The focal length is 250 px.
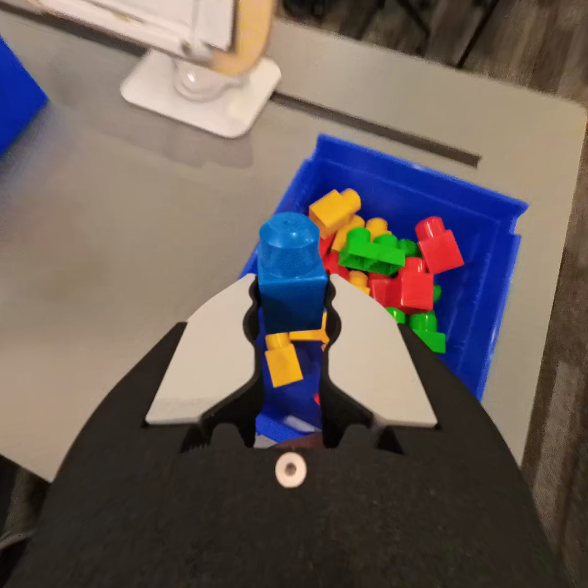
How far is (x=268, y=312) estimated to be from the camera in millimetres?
125

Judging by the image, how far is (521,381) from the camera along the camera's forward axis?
11.42 inches

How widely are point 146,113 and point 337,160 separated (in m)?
0.340

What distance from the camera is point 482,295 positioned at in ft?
0.770

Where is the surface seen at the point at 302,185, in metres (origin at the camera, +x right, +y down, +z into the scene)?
(0.009, -0.113, 0.264)

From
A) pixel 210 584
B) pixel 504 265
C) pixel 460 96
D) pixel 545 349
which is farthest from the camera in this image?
pixel 545 349

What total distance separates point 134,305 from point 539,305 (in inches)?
19.97

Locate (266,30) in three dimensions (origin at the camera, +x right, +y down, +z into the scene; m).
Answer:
(-0.026, -0.248, 0.239)

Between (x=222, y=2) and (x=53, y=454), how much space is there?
491 millimetres

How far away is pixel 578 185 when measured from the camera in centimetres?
116.4

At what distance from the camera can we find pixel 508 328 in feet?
1.005

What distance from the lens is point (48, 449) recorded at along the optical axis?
0.910ft

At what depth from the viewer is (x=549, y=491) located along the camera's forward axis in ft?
2.817

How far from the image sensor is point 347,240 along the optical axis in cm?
27.4

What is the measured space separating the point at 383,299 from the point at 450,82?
40.5cm

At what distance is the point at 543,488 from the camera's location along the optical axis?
86.1 centimetres

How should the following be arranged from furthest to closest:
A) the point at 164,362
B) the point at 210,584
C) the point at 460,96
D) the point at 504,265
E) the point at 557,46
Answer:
the point at 557,46
the point at 460,96
the point at 504,265
the point at 164,362
the point at 210,584

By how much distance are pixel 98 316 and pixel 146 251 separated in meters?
0.100

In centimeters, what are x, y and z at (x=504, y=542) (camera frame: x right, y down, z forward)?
(3.4, 4.1, 4.1)

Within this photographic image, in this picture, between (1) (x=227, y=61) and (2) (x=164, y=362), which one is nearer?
(2) (x=164, y=362)

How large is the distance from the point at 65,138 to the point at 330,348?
54.2 centimetres

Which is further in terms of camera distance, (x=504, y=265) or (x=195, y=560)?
(x=504, y=265)

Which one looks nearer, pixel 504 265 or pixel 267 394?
pixel 504 265
